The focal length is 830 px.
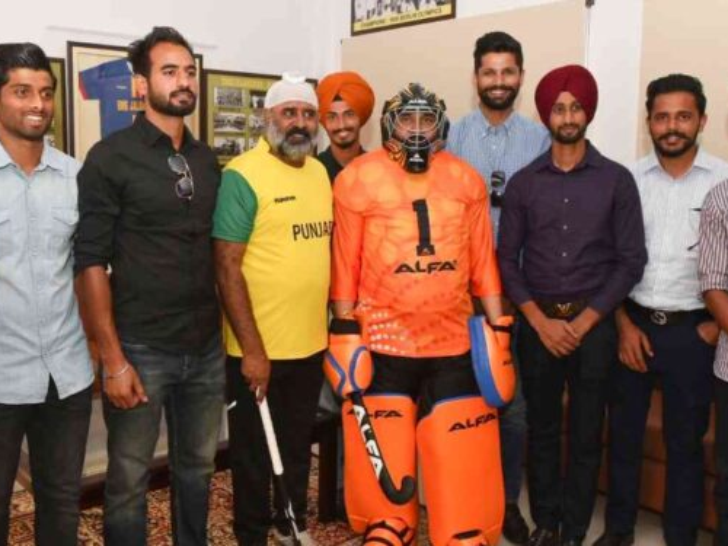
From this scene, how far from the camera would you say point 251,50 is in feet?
15.8

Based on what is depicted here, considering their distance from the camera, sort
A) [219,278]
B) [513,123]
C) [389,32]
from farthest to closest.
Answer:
[389,32] → [513,123] → [219,278]

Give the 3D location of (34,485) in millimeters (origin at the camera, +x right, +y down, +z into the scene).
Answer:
(-892, 575, 2210)

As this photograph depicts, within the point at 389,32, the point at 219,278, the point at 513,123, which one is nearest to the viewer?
the point at 219,278

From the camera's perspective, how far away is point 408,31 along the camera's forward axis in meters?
4.54

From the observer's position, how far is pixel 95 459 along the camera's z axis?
305cm

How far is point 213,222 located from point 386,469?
889 millimetres

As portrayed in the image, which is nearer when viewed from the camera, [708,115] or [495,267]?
[495,267]

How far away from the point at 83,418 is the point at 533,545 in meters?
1.64

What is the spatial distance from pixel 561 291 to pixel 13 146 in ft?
5.67

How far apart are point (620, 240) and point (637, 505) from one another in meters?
0.92

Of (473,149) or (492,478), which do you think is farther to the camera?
(473,149)

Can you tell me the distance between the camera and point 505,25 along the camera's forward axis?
4.05 m

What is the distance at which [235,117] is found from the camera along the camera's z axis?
476 centimetres

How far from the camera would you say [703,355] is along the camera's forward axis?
2.71 m

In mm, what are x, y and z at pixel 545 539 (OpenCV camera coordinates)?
(637, 938, 2951)

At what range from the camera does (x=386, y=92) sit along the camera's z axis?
15.5ft

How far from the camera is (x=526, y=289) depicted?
2801mm

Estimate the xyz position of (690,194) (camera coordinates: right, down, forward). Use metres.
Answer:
(1.07, -0.26, 2.76)

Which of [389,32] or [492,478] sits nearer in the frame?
[492,478]

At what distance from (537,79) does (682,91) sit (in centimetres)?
129

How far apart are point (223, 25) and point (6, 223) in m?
2.94

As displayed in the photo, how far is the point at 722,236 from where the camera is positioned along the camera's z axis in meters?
2.57
